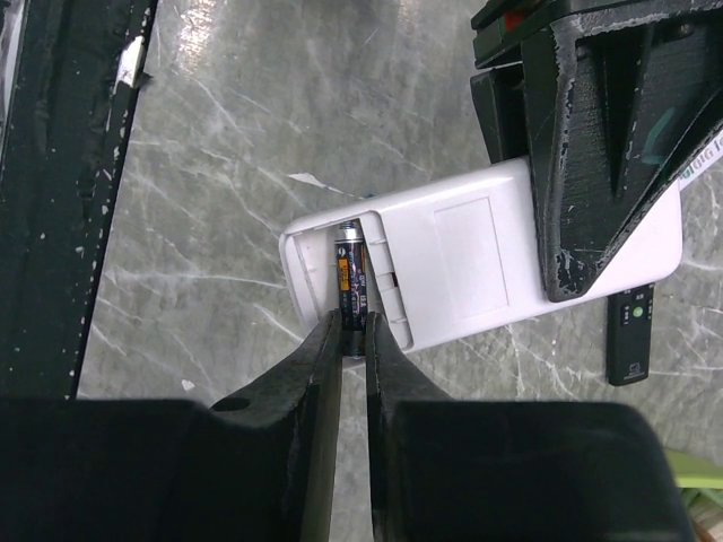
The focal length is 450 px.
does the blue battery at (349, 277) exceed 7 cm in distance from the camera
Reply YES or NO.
YES.
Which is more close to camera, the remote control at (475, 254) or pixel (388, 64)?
The remote control at (475, 254).
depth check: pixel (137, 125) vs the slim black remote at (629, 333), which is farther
The slim black remote at (629, 333).
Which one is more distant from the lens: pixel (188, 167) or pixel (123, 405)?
Pixel (188, 167).
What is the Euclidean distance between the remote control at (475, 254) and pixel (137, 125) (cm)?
About 24.3 cm.
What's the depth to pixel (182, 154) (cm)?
About 29.0 cm.
